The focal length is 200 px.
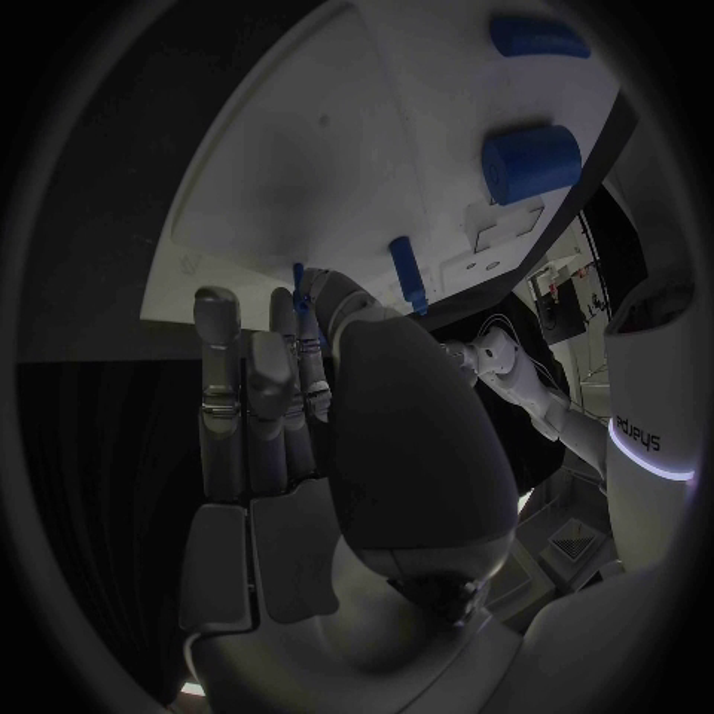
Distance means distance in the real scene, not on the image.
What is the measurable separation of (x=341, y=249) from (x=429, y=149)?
0.070 m

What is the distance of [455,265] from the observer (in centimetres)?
21.0

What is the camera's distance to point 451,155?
0.082m

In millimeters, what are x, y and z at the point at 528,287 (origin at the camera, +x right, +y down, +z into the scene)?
(1207, -378, 1028)

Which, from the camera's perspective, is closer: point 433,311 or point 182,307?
point 182,307

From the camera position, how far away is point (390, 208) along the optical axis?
0.325 feet

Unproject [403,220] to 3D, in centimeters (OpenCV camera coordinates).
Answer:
(3.2, -6.7, 11.1)

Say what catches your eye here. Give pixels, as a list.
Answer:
- small blue peg (298, 284)

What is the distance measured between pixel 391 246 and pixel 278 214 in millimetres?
81

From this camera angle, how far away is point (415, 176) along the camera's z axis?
0.081 meters

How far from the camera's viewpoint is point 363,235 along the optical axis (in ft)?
0.378

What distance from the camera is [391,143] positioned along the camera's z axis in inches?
2.43

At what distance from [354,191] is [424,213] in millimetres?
53

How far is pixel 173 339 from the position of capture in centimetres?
16.6

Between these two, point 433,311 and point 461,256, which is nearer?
point 461,256

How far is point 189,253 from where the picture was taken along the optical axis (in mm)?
87

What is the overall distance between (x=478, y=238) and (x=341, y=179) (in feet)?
0.414

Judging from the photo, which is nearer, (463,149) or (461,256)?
(463,149)
